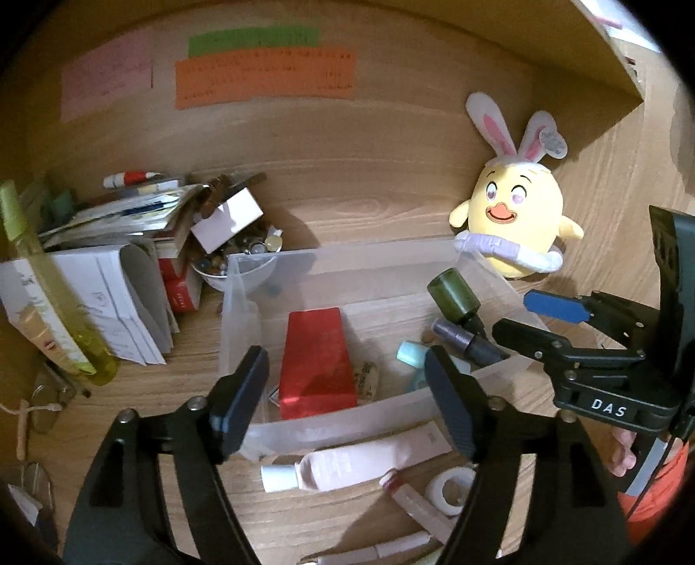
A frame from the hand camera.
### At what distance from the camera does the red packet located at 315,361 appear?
20.6 centimetres

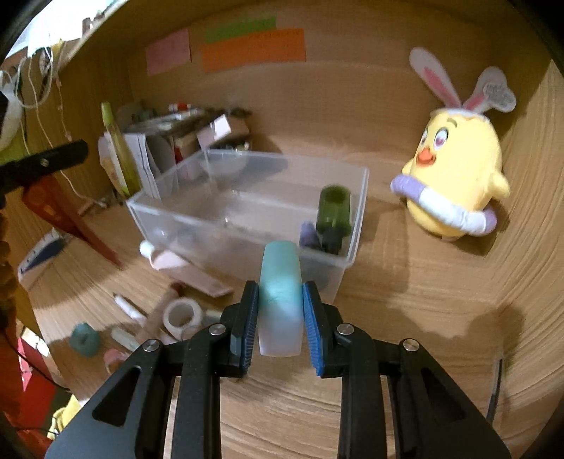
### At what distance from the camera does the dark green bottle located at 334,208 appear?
24.3 centimetres

